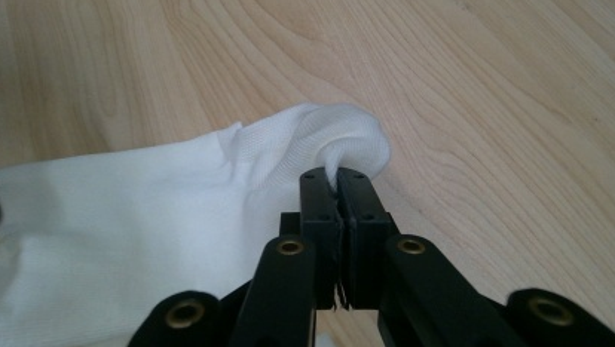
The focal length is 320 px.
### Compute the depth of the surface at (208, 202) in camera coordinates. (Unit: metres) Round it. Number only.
0.15

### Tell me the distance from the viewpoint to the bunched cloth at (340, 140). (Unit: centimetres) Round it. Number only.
10

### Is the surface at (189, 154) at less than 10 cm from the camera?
no

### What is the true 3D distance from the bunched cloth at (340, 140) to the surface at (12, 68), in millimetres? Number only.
214

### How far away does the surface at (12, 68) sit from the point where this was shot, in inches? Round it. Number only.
8

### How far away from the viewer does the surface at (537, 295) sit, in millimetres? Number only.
58

